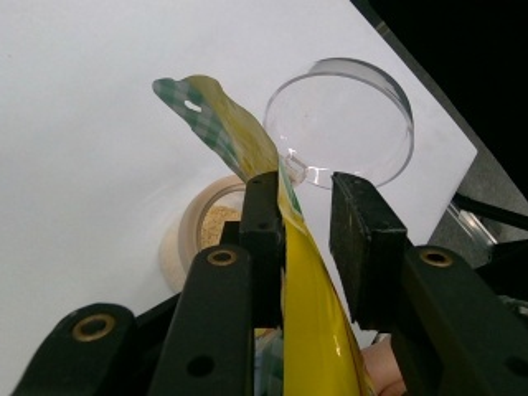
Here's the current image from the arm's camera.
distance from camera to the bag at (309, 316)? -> roughly 7.6 centimeters
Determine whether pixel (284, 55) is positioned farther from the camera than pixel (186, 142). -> yes
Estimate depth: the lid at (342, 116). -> roughly 18.6 centimeters
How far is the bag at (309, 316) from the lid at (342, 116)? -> roughly 13.3 centimeters
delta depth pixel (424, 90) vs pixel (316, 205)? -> roughly 10.9 centimeters
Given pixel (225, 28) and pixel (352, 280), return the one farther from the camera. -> pixel (225, 28)
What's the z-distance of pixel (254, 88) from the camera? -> roughly 35.2 centimeters
